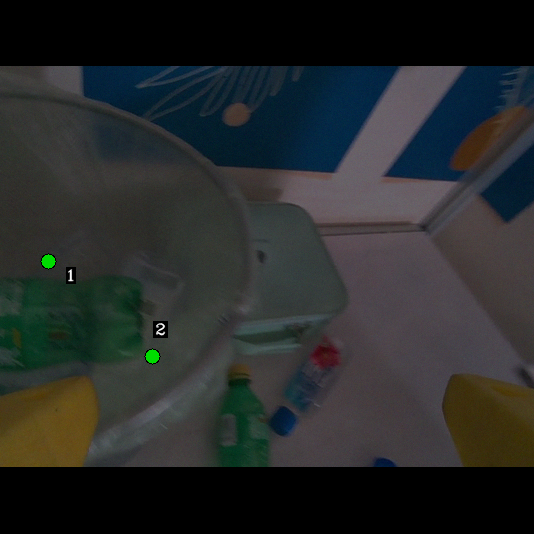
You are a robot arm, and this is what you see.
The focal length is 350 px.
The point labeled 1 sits 13.0 inches from the camera.
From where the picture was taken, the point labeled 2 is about 7.2 inches away.
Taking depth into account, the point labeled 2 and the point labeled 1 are 8.6 inches apart.
